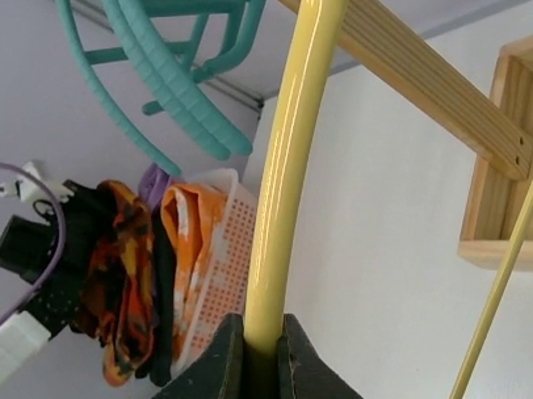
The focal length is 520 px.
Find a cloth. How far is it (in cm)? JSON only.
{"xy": [114, 307], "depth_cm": 76.4}
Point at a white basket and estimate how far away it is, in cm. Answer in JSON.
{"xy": [222, 290], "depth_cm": 83.1}
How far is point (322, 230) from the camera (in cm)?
77.8
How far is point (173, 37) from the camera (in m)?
0.972
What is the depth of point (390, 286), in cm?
63.2
